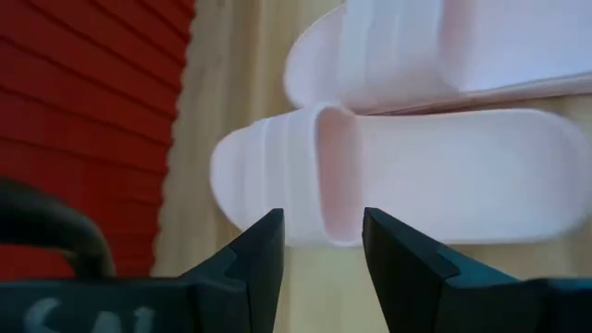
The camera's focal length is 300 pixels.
Give the depth of the pink slide near (x=479, y=175) relative to the camera.
17.2 centimetres
Lateral shift needed to align the end effector with the pink slide near (x=479, y=175)?
Right: 9.5 centimetres
